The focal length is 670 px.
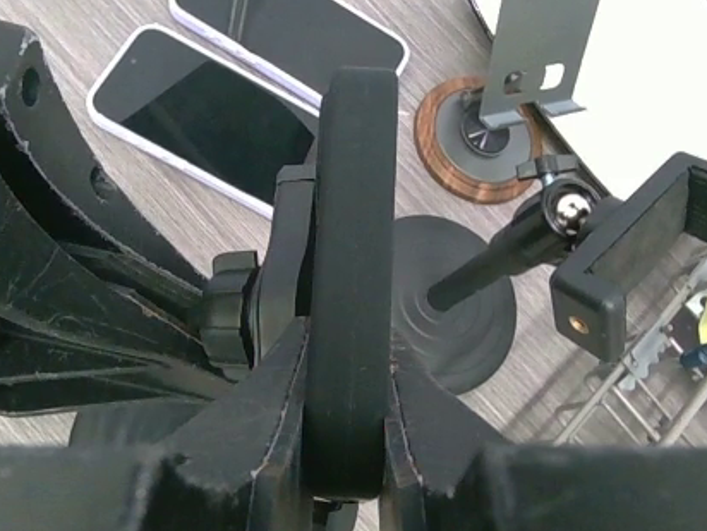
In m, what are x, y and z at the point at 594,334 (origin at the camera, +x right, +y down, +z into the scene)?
(0.079, 0.023, 0.220)

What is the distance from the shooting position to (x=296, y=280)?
16.0cm

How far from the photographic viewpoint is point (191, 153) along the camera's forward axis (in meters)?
0.391

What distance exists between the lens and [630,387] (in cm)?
34.3

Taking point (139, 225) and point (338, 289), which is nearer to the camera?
point (338, 289)

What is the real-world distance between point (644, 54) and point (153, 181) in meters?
0.374

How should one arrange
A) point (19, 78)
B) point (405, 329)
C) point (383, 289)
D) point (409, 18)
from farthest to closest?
point (409, 18) → point (405, 329) → point (19, 78) → point (383, 289)

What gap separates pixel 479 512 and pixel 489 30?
45.8 centimetres

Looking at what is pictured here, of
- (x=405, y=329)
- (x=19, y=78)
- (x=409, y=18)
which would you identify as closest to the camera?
(x=19, y=78)

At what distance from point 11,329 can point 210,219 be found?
0.742ft

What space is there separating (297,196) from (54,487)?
0.142 meters

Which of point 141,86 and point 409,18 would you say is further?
point 409,18

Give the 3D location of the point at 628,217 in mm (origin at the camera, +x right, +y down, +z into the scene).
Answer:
(91, -16, 222)

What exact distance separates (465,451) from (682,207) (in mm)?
194

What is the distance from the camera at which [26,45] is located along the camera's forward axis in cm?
13.0

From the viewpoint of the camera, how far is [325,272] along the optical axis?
106 millimetres

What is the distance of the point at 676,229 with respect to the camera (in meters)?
0.244

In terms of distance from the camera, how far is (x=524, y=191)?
1.484 feet

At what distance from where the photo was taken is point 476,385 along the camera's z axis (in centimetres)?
39.4

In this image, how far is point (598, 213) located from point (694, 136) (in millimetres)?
319

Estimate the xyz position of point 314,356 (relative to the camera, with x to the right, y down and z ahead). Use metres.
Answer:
(-0.006, 0.014, 0.102)

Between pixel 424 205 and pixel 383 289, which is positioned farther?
pixel 424 205

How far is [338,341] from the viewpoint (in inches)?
4.02
